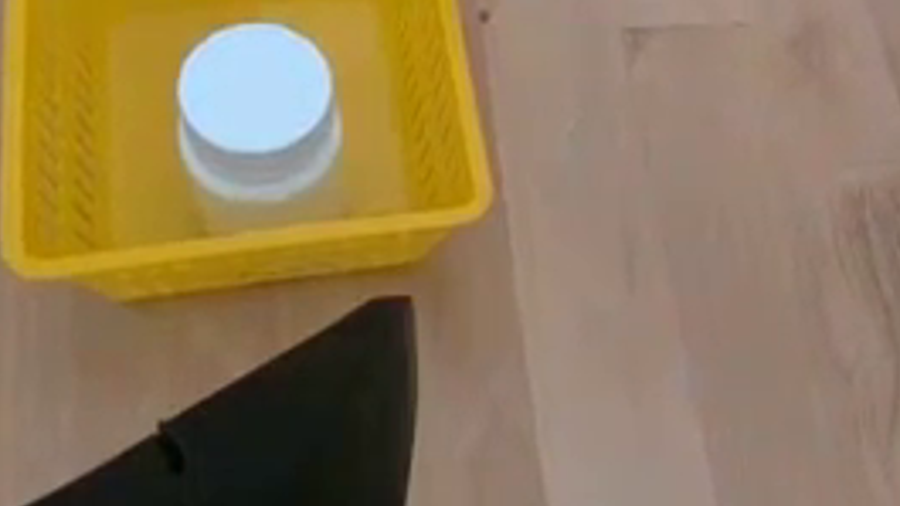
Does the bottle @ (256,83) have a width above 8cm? No
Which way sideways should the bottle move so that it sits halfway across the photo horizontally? Right
